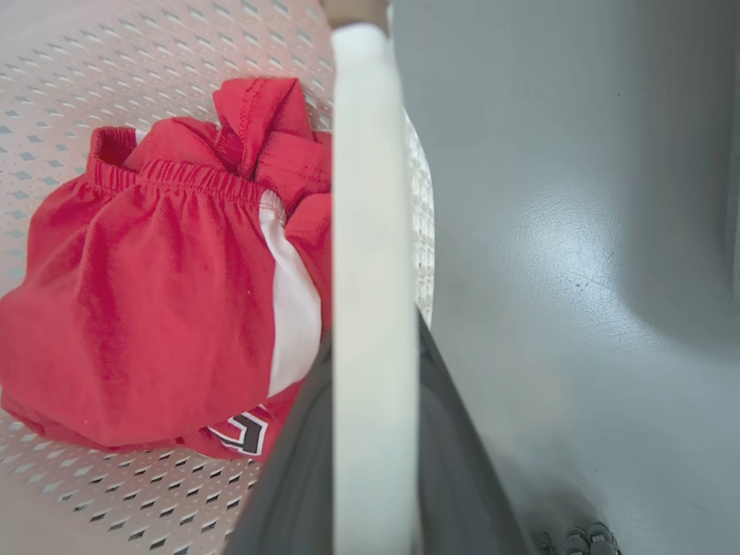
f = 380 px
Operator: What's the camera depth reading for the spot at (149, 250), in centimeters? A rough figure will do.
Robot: about 14cm
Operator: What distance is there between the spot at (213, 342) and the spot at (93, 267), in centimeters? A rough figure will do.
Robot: about 6cm
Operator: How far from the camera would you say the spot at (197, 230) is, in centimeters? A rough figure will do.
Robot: about 15cm
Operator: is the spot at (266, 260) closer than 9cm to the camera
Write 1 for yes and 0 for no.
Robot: 0
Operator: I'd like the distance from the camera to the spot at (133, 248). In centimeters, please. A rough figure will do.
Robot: about 15cm
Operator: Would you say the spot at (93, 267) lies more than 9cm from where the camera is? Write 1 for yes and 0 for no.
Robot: 1
